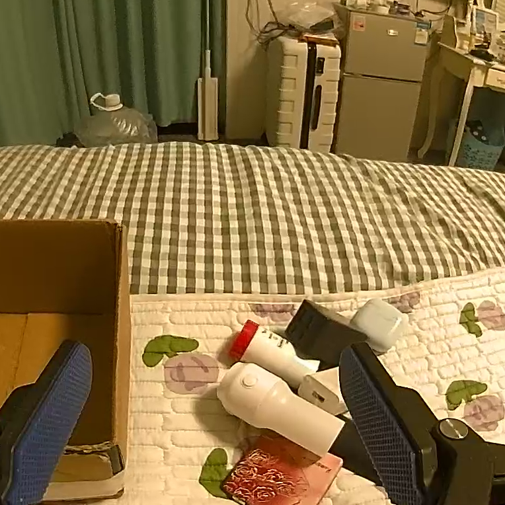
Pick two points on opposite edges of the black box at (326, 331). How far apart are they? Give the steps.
Real size ≈ 4.4 cm
Endpoints: (308, 358), (338, 315)
Size in the image = √((338 − 308)² + (358 − 315)²) = 52 px
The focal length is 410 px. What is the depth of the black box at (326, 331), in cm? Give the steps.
Distance from the camera = focal length × real size / size in the image = 410 × 4.4 / 52 = 34.7 cm
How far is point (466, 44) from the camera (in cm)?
156.0
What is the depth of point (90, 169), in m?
0.538
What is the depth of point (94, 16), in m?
1.905
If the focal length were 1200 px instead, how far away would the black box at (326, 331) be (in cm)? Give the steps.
Distance from the camera = focal length × real size / size in the image = 1200 × 4.4 / 52 = 101.5 cm
